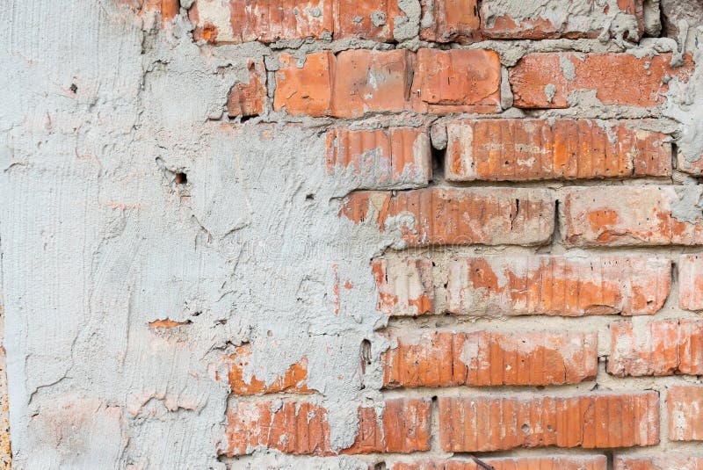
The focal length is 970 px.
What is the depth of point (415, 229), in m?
1.09
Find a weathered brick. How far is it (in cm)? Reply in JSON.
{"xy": [552, 149], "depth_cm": 109.3}
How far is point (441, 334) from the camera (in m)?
1.09
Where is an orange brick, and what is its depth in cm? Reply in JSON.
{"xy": [557, 285], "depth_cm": 109.6}
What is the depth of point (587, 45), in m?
1.11
